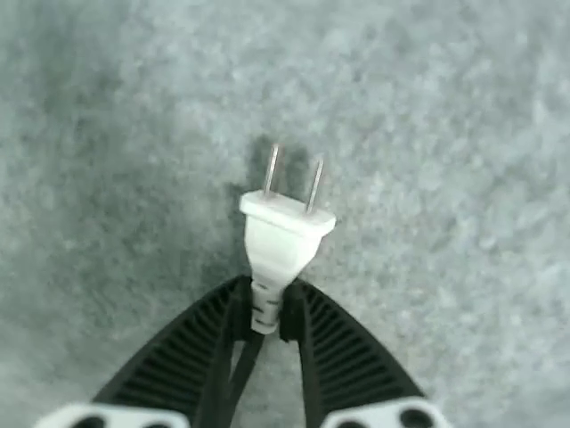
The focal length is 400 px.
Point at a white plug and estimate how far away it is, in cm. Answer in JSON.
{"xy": [286, 229], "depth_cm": 9.8}
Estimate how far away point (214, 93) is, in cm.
10.8
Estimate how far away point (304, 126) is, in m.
0.105
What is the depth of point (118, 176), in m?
0.122
